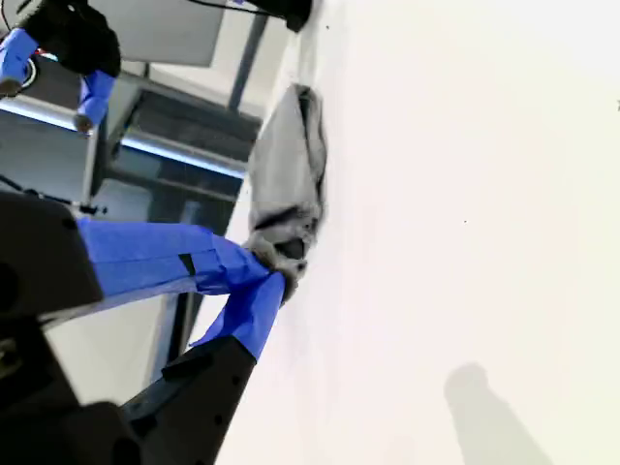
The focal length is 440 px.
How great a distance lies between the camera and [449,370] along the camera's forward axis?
164 mm

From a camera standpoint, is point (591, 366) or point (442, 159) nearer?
point (591, 366)

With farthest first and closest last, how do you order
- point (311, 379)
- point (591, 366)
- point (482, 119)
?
point (311, 379), point (482, 119), point (591, 366)

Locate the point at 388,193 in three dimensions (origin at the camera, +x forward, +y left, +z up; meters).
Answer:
(0.246, -0.042, 0.022)

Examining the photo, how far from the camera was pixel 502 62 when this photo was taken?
0.180 m

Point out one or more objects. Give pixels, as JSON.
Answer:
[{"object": "towel", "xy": [286, 164]}]

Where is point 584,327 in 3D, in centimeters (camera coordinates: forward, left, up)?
(11.8, -7.3, -2.6)

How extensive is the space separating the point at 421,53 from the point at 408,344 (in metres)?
0.167

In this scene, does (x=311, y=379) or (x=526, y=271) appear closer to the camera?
(x=526, y=271)

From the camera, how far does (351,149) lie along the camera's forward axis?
325 millimetres

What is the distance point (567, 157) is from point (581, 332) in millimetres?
54

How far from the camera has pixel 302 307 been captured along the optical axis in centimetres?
32.7

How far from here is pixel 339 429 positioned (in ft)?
0.743

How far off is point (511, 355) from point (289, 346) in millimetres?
212

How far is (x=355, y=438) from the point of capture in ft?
0.692

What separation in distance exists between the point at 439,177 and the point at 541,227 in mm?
68

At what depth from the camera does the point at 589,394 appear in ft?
0.370

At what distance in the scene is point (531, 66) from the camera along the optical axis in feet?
0.533
